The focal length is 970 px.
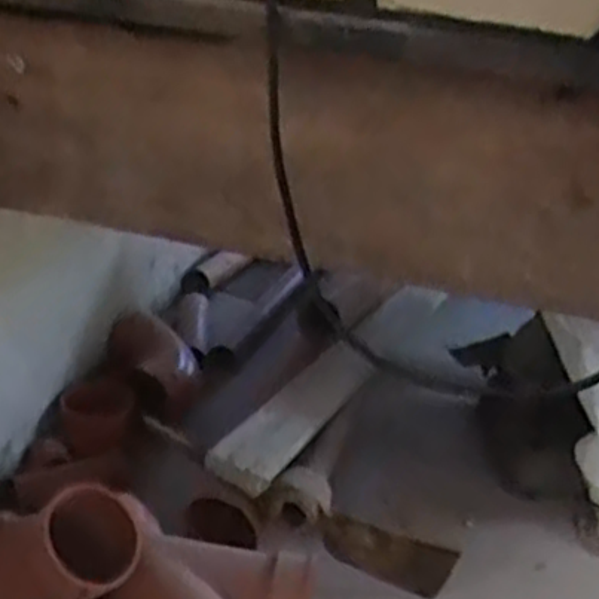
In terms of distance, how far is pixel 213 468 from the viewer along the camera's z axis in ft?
4.10

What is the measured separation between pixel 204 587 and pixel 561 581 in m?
0.53

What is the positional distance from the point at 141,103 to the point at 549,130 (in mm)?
257

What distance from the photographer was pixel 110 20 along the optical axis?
606 millimetres

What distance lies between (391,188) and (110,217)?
19.9 centimetres

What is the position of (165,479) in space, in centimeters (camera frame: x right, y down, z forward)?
(-18.0, 24.2, 130.7)

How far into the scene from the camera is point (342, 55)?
22.44 inches

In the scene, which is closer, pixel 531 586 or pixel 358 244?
pixel 358 244

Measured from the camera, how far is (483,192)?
0.63 metres

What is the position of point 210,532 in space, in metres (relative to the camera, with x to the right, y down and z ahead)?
(-0.117, 0.307, 1.282)

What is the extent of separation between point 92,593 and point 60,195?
0.52 meters

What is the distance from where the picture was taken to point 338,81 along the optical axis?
1.919 ft

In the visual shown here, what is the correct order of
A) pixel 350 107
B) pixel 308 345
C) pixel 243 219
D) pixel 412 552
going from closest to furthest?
pixel 350 107
pixel 243 219
pixel 412 552
pixel 308 345

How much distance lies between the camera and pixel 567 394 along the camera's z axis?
56.79 inches

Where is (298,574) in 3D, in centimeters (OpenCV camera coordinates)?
(-0.2, 32.2, 114.3)

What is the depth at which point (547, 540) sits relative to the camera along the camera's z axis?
1.40 meters

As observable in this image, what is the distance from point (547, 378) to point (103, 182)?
0.98m

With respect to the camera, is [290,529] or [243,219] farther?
[290,529]

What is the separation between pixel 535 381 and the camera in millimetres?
1508

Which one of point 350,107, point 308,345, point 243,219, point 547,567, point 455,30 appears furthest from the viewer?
point 308,345

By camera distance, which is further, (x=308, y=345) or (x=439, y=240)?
(x=308, y=345)

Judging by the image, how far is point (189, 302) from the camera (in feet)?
6.54

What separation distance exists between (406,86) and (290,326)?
3.445ft
